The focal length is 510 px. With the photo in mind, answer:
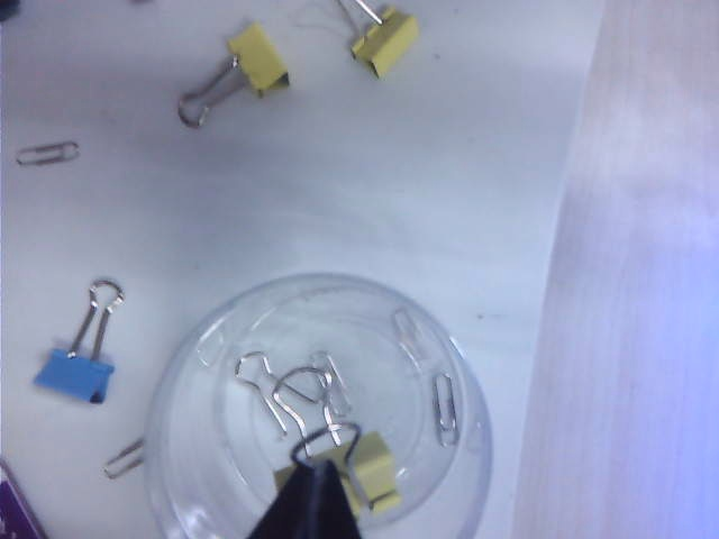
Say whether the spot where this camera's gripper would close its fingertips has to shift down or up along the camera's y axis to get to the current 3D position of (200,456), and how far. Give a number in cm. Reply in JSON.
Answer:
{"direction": "down", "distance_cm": 3.8}

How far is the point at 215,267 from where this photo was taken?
21.5 cm

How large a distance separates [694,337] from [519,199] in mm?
130

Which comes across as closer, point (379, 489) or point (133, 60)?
point (379, 489)

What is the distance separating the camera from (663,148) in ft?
0.885

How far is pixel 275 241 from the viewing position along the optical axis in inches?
8.44

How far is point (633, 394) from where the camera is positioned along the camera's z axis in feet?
0.849

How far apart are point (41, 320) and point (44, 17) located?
136 millimetres

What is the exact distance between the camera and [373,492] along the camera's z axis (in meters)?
0.116

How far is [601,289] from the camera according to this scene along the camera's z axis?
0.265 m

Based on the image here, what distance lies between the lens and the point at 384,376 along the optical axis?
0.681 ft

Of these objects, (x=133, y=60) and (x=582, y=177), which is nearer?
(x=133, y=60)

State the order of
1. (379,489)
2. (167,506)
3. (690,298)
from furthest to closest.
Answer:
(690,298)
(167,506)
(379,489)

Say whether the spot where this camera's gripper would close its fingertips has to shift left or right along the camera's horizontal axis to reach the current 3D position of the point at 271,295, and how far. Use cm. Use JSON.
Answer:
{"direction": "left", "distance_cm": 3.1}

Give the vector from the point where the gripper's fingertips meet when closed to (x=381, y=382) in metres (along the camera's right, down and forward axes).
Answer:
(0.014, 0.008, 0.113)

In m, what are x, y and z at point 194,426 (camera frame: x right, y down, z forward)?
(-0.071, 0.064, 0.209)

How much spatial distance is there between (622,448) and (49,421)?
0.264 meters

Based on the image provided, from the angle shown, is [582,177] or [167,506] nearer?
[167,506]

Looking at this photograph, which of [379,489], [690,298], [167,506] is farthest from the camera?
[690,298]

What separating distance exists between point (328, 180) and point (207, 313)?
76mm

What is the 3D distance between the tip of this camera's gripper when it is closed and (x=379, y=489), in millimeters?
26

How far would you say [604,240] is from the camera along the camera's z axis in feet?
0.876

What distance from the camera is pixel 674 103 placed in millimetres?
272

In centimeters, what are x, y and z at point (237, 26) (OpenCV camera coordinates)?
(-5.7, -10.7, 22.4)

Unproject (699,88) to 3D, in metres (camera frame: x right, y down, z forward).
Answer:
(0.176, -0.097, 0.272)

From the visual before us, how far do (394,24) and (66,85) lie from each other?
0.146 meters

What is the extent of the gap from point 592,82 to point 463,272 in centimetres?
14.5
